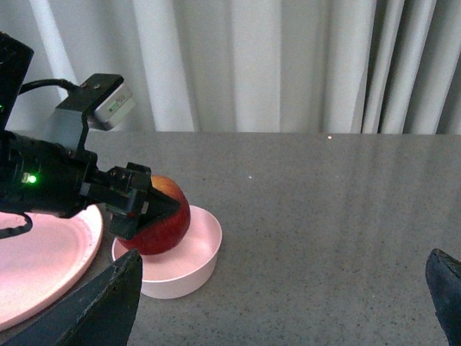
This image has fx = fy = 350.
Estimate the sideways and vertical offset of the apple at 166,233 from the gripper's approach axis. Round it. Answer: Left: 10 cm, then down: 16 cm
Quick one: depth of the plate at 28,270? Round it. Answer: 40 cm
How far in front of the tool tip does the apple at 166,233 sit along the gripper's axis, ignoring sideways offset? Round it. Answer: 21 cm
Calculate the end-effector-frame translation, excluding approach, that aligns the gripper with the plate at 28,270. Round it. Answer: Left: 28 cm, then down: 22 cm
